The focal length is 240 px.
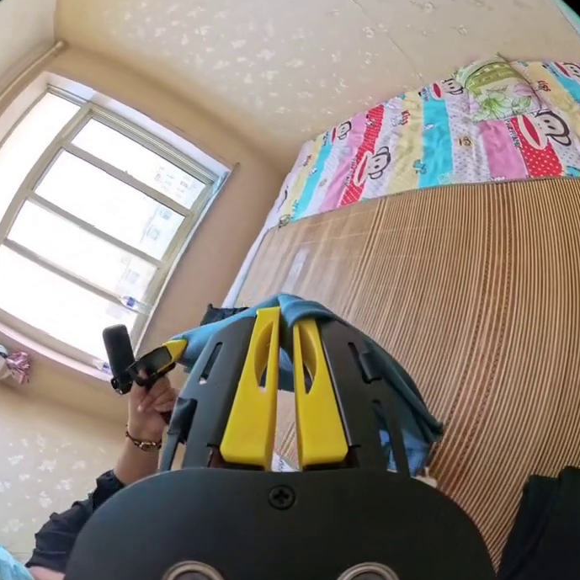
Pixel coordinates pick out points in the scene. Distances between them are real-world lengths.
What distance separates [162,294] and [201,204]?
701mm

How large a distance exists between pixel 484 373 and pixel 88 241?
193.8 centimetres

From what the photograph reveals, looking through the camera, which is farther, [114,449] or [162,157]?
[162,157]

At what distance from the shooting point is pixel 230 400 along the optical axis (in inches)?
2.73

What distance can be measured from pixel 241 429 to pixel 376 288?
0.528 m

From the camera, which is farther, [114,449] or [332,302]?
[114,449]

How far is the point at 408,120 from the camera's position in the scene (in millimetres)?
755

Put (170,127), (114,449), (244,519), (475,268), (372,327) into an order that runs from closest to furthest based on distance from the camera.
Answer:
1. (244,519)
2. (475,268)
3. (372,327)
4. (114,449)
5. (170,127)

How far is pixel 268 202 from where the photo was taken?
1.746m

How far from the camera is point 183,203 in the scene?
1627 mm

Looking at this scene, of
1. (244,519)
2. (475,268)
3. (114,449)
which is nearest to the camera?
(244,519)

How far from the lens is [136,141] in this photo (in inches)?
54.29

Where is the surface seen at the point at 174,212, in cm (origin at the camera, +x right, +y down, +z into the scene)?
(-83.3, -58.3, 157.0)

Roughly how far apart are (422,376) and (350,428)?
0.390m

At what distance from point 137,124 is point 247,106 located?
32.93 inches

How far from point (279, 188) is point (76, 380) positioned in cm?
198.0

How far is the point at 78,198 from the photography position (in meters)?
1.156

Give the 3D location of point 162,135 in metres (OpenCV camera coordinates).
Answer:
(-0.905, -1.158, 1.392)

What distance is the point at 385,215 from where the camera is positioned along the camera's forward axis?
63.3cm

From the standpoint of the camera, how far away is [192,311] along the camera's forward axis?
4.780 ft

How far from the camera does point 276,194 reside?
70.03 inches

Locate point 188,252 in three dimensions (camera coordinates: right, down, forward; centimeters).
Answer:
(-65.2, -25.0, 144.8)

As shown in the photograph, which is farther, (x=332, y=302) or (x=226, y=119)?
(x=226, y=119)
